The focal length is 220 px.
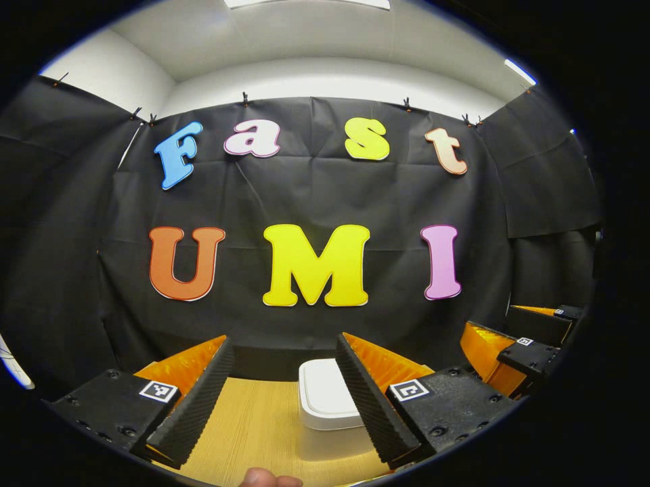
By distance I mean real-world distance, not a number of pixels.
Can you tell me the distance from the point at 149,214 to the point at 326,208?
23.91 inches

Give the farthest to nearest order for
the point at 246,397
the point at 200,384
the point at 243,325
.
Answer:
1. the point at 243,325
2. the point at 246,397
3. the point at 200,384

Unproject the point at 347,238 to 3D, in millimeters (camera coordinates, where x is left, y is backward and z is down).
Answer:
(-68, -658, -18)

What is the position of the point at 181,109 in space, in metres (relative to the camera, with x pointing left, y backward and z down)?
(0.615, -0.640, -0.720)

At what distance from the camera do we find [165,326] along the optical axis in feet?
1.757

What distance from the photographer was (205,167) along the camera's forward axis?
0.609m

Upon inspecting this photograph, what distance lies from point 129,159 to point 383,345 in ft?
4.165

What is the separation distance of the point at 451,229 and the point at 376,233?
0.296 meters

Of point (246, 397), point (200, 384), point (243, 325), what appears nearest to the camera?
point (200, 384)

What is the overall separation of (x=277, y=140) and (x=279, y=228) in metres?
0.361

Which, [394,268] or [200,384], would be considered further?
[394,268]

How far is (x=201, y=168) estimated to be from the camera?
1.989 ft

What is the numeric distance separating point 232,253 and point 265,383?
48.9cm

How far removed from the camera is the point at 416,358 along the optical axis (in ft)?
2.078

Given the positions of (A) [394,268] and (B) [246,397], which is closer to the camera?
(B) [246,397]

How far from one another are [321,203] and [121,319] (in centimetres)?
89.4

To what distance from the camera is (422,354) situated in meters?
0.632

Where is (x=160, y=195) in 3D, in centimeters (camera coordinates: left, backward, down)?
(55.5, -57.2, -19.6)

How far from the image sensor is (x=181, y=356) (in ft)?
0.277

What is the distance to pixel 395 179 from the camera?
28.08 inches

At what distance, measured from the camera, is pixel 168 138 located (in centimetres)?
59.1

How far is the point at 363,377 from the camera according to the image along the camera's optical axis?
83mm
